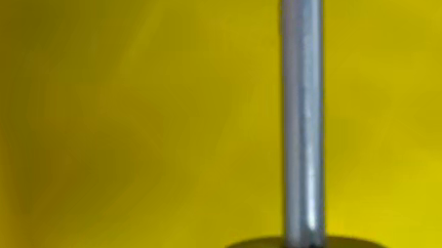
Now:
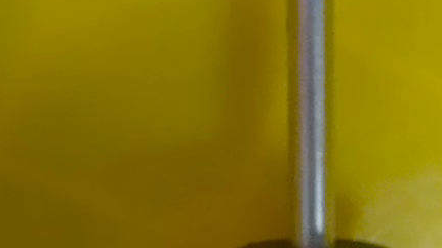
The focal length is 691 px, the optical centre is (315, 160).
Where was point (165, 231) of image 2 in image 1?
hidden
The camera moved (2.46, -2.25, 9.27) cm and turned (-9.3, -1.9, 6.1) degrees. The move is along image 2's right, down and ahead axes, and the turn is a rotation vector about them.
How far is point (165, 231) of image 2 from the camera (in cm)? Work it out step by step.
In image 1: hidden, so can't triangulate
Depth by eye ≈ 9.5 cm
